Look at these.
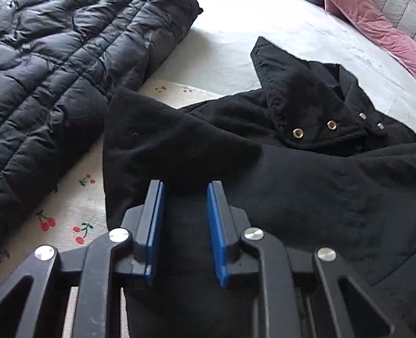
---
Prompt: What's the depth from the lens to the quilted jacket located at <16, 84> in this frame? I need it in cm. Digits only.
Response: 13.5

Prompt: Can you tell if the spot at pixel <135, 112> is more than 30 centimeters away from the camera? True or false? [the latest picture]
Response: false

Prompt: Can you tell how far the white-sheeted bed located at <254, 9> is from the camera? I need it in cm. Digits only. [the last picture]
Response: 56.3

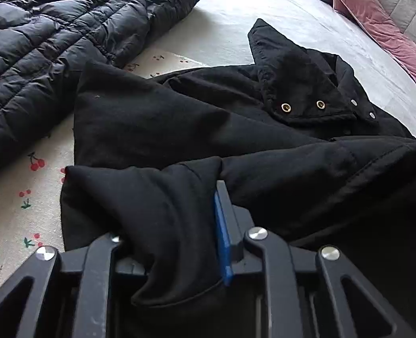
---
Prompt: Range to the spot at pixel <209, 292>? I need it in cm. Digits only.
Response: 8.3

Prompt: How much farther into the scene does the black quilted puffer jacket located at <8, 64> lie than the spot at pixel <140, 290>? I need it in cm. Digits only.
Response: 4.6

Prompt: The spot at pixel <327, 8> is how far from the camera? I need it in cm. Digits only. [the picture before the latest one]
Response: 96.7

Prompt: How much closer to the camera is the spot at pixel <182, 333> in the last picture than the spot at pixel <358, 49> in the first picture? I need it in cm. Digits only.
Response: 56.0

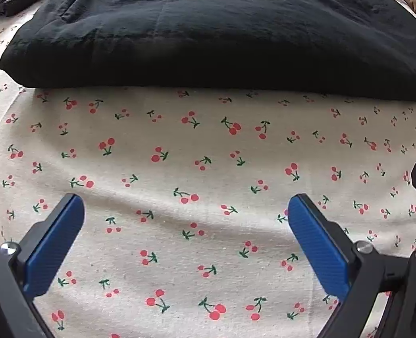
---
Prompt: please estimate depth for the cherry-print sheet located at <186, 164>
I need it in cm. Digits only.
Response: 19.5

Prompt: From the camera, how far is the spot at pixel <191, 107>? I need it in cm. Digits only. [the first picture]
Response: 21.9

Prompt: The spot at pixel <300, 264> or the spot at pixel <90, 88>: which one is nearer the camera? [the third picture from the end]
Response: spot at pixel <300, 264>

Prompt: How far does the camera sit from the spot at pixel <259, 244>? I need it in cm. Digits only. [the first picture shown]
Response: 7.8

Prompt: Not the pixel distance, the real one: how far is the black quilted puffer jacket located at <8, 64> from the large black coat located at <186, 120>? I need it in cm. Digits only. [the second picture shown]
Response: 14.1

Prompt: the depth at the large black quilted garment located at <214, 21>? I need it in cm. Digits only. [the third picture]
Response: 19.0

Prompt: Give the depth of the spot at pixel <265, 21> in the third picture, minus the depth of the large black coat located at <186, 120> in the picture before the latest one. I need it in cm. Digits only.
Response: 4.3

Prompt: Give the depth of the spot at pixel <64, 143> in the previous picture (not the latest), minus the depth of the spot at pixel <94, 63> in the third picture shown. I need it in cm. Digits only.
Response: -2.8

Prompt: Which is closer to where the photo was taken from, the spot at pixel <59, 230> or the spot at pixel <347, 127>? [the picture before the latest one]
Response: spot at pixel <59, 230>

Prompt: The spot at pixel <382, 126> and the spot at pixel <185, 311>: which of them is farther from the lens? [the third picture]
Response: spot at pixel <382, 126>

